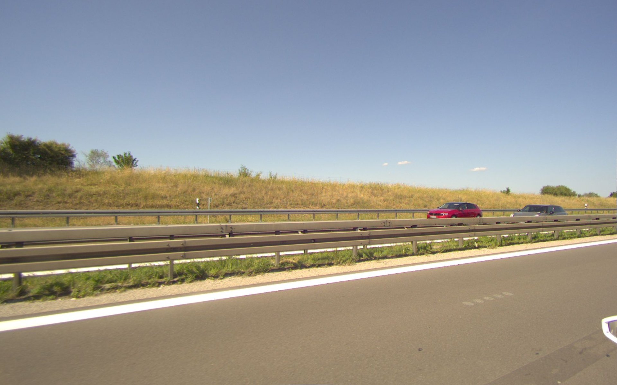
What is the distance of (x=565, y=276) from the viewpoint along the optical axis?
6069 millimetres

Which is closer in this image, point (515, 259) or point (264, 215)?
point (515, 259)

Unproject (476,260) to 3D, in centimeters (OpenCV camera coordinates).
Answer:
(384, 147, 733)

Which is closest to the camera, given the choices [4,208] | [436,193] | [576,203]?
[4,208]

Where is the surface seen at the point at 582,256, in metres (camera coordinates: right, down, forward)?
(6.89, 1.51, 8.01)

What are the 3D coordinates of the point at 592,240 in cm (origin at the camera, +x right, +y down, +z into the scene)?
(998, 155, 1123)

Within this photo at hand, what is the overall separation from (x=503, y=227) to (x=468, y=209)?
1228cm

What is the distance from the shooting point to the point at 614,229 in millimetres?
15395

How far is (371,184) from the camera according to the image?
109ft

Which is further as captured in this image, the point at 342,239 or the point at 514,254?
the point at 514,254

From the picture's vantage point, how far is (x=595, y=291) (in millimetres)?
5178

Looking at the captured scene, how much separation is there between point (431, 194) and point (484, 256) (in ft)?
95.3

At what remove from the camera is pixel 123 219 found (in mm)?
17455

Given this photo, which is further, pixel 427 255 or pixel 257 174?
pixel 257 174

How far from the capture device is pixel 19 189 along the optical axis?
31.8ft

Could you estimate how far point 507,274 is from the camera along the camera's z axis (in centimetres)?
616

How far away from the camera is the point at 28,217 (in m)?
11.1

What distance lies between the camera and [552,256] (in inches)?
316

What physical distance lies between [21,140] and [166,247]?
8.36 m

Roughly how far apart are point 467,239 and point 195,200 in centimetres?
1739

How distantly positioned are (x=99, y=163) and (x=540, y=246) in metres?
25.1

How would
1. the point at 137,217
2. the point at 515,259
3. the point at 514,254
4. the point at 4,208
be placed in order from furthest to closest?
the point at 137,217 > the point at 4,208 > the point at 514,254 > the point at 515,259

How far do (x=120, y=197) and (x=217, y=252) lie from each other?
674 inches
